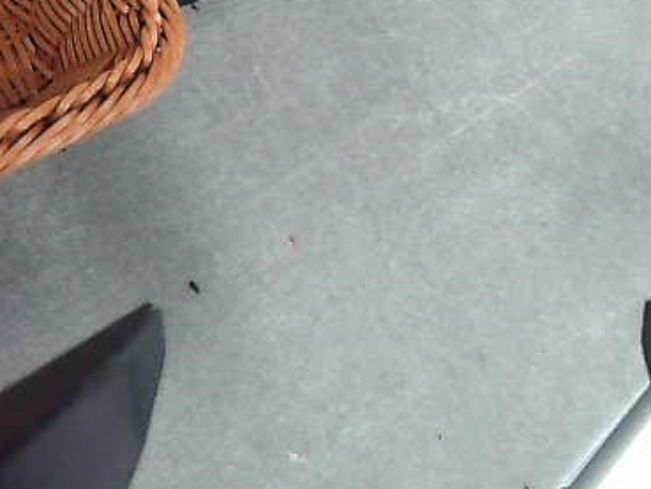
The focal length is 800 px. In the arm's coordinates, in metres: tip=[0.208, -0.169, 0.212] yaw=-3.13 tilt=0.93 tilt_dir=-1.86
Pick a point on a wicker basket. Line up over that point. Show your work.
Wicker basket: pixel (14, 22)
Spot straight below the gripper: (207, 472)
Offset right in the image ≈ -0.093 m
Offset up in the image ≈ 0.151 m
Image right, in the arm's axes = (cos(yaw), sin(yaw)) = (cos(-3.13), sin(-3.13)) = (-1.000, -0.012)
Image up, in the arm's axes = (-sin(yaw), cos(yaw)) = (0.012, -1.000)
Move = offset right × image right + offset up × image up = -0.093 × (-1.000, -0.012) + 0.151 × (0.012, -1.000) = (0.095, -0.150) m
Target = tip + move = (0.208, -0.169) + (0.095, -0.150) = (0.303, -0.319) m
Length of the move = √(0.095² + (-0.150)²) = 0.178 m
Lined up to begin with (within 0.02 m)? 0.178 ≥ 0.02, so no
